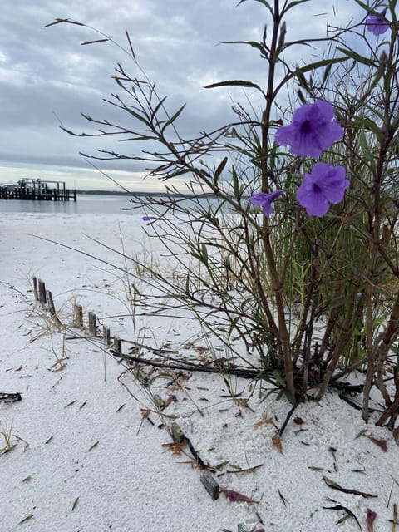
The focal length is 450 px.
Q: Work out how far the green leaf seen at 233,85 is from the camera's viewpoint.
A: 17 inches
Q: From where the camera stands, is the tall plant stem seen at 337,349 or the purple flower seen at 311,130 closer?
A: the purple flower
Q: What depth would a depth sensor at the camera report for the driftwood seen at 198,367?
A: 28 inches
Q: Pixel 39,383 and pixel 324,125: which of them is farther from the lens?
A: pixel 39,383
